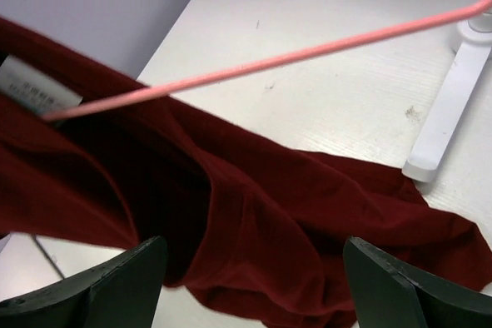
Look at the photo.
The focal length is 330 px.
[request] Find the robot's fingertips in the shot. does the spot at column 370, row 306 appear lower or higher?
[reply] Lower.
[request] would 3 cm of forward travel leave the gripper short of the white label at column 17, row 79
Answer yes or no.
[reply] Yes.
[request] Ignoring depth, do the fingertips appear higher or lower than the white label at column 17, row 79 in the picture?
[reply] Lower.
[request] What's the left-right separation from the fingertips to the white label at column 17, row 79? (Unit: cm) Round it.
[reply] 10 cm to the left.
